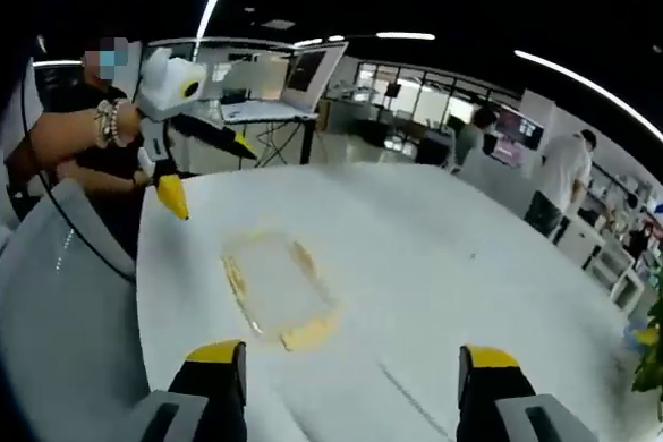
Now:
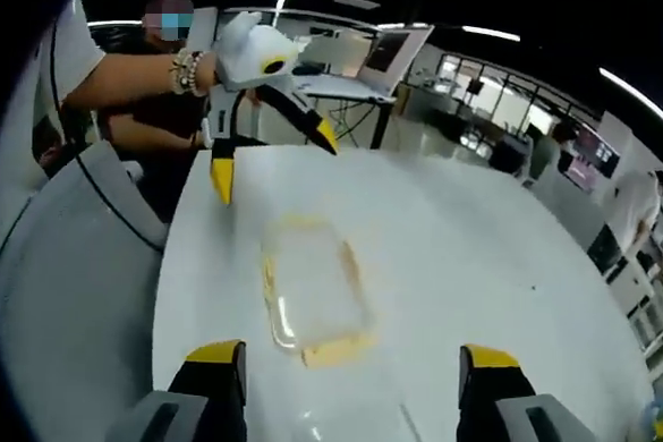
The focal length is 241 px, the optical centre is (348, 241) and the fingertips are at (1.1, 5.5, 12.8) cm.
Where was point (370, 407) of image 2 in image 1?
[352, 375]
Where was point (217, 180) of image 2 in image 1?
[168, 197]
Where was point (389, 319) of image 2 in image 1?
[350, 300]
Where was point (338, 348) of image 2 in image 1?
[312, 332]
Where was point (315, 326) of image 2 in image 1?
[287, 317]
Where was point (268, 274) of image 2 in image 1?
[236, 279]
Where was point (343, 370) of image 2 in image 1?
[321, 347]
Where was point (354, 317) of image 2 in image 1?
[320, 305]
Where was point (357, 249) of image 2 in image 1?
[308, 247]
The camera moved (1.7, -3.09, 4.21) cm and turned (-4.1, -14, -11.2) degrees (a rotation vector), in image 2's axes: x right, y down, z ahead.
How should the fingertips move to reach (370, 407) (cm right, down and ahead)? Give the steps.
Match in image 1: (352, 375)
Lens distortion: too large to triangulate
Estimated depth: about 18.6 cm
Right of the camera: about 2.0 cm
Down from the camera: about 15.5 cm
From the fingertips = (right, down, depth) - fingertips = (2.0, 15.5, 18.6) - (1.1, 5.5, 12.8) = (0.9, 10.0, 5.8) cm
Between the fingers? no
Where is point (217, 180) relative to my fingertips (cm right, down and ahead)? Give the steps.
Match in image 1: (168, 197)
Lens distortion: too large to triangulate
Estimated depth: about 20.5 cm
Right of the camera: about -12.9 cm
Down from the camera: about -6.0 cm
From the fingertips = (right, down, depth) - fingertips = (-12.9, -6.0, 20.5) - (1.1, 5.5, 12.8) = (-14.0, -11.5, 7.7) cm
Between the fingers? no
